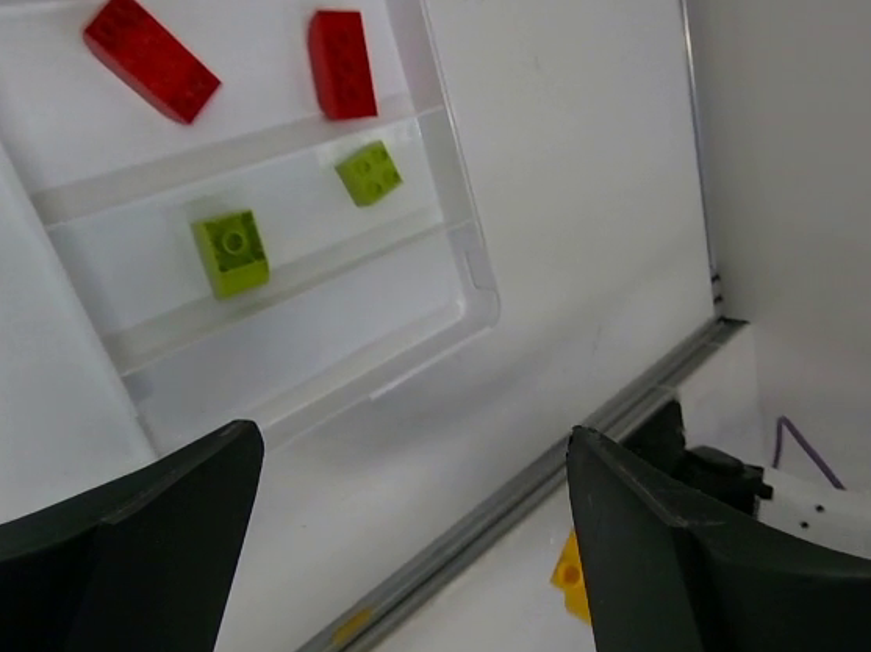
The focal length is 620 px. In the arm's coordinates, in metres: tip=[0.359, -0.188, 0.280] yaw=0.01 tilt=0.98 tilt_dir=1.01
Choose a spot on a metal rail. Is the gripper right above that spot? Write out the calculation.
Metal rail: pixel (448, 543)
Spot straight below the gripper: (141, 356)
Offset right in the image ≈ 0.244 m
Offset up in the image ≈ -0.175 m
Image right, in the arm's axes = (cos(yaw), sin(yaw)) = (cos(0.01), sin(0.01)) = (1.000, 0.010)
Image up, in the arm's axes = (-sin(yaw), cos(yaw)) = (-0.010, 1.000)
Move = offset right × image right + offset up × image up = 0.244 × (1.000, 0.010) + (-0.175) × (-0.010, 1.000) = (0.246, -0.173) m
New position = tip + move = (0.359, -0.188) + (0.246, -0.173) = (0.605, -0.361) m
Length of the move = √(0.246² + (-0.173)²) = 0.301 m
Lined up (within 0.02 m)? 0.301 ≥ 0.02, so no
